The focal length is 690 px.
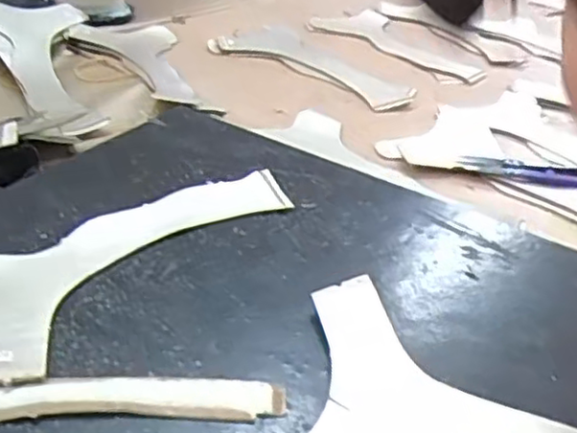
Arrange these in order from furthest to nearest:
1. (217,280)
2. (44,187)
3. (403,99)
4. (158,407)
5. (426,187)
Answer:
(403,99)
(426,187)
(44,187)
(217,280)
(158,407)

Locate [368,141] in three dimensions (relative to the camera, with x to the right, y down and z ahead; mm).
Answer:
(57, -54, 502)

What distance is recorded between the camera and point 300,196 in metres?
0.366

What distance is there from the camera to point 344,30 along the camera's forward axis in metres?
0.712

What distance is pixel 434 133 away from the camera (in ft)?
1.739

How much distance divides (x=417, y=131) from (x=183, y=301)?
0.298 meters

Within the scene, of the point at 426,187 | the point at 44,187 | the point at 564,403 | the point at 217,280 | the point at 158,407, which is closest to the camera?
the point at 158,407

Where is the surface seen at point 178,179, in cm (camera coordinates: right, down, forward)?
(-5.9, -2.0, 37.0)

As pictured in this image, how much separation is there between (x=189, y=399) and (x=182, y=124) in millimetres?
223

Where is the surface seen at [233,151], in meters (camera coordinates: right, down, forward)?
(-0.032, -0.037, 0.401)

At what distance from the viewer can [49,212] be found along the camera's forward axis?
1.080ft

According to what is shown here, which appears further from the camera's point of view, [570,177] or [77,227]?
[570,177]

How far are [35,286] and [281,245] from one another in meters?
0.113

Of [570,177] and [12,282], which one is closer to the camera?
[12,282]

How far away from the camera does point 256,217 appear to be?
13.60 inches

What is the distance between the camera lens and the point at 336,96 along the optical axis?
563 mm

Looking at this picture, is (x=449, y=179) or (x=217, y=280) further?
(x=449, y=179)

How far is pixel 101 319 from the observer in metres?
0.271

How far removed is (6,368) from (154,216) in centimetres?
11.4

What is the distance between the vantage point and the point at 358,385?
255 millimetres

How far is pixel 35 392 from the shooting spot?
231mm

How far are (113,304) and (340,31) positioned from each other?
1.651 feet

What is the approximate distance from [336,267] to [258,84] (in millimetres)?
291
